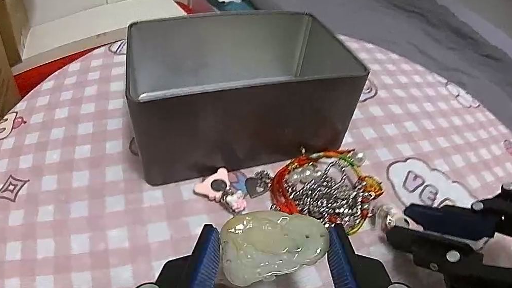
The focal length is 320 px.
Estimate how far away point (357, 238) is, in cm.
18.2
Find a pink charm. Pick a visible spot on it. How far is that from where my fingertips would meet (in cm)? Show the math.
Where the fingertips would meet: pixel (273, 236), depth ≈ 13.1 cm
Pink charm: pixel (210, 187), depth ≈ 18.5 cm
Forward = object depth - fingertip depth = 18.5 - 13.1 = 5.4 cm
Right of the fingertips ≈ -3.8 cm
Down from the fingertips ≈ -1.5 cm
Total distance = √(forward² + right² + down²) = √(5.4² + (-3.8)² + (-1.5)²) = 6.8 cm
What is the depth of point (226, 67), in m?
0.250
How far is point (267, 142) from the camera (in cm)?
19.5
